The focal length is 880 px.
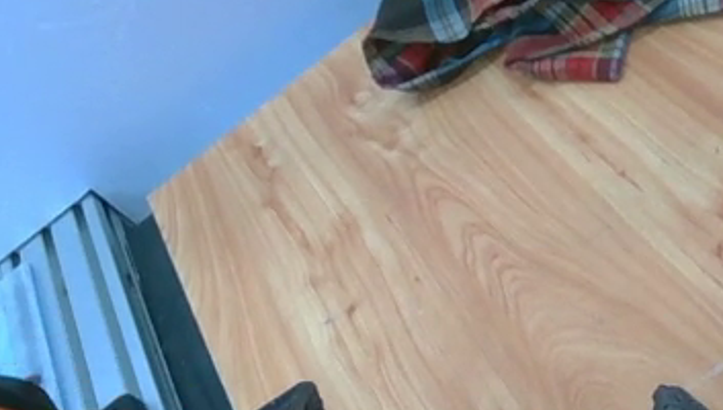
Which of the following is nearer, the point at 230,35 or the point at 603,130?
the point at 603,130

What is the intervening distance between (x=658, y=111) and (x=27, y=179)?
457mm

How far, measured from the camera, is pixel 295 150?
2.025 feet

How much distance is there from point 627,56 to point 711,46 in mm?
50

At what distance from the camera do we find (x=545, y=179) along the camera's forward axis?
486 mm

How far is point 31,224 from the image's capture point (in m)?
0.71

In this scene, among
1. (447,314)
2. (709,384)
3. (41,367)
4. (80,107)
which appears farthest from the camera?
(80,107)

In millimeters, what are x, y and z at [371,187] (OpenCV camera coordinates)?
(9, -10, 558)

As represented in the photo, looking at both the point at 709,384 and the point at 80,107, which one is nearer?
the point at 709,384

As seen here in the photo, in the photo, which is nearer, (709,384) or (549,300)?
(709,384)

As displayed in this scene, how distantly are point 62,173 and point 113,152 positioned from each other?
3.9 centimetres

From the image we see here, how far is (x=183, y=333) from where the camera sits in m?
0.58

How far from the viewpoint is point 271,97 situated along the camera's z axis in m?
0.72

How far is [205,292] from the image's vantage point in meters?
0.58

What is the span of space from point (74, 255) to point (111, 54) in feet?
0.47

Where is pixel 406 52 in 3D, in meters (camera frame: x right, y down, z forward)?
(0.031, -0.095, 0.572)

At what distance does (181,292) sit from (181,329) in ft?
0.11

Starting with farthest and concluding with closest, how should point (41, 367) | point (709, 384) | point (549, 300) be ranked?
point (41, 367), point (549, 300), point (709, 384)

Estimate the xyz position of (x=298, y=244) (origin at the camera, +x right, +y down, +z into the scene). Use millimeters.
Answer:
(-36, 26, 561)

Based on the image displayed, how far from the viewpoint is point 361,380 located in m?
0.47

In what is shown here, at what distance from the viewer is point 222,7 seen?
0.67 metres

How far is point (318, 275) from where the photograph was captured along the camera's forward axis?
0.54 metres

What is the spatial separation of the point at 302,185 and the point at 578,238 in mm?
209
